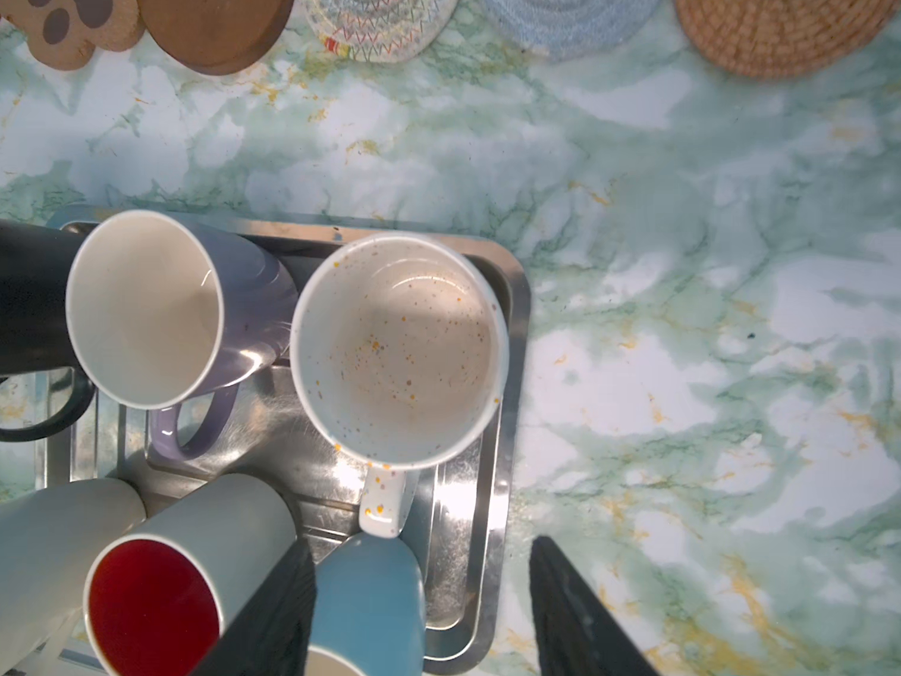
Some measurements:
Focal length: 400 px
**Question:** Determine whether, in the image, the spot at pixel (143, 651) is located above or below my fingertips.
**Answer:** below

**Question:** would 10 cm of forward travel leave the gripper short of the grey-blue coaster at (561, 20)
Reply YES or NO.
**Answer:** YES

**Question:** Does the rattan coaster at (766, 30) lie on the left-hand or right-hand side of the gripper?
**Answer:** right

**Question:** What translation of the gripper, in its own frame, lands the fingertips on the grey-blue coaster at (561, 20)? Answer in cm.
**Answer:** 8.2 cm to the right, 13.5 cm up, 21.3 cm forward

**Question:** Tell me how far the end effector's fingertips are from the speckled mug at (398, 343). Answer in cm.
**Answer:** about 16.3 cm

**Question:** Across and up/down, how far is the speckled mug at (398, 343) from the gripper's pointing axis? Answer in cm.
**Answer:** 0.9 cm to the left, 2.9 cm down

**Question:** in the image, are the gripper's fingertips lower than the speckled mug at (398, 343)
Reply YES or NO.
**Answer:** YES

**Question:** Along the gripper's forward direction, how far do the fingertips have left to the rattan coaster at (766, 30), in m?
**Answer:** about 0.193 m

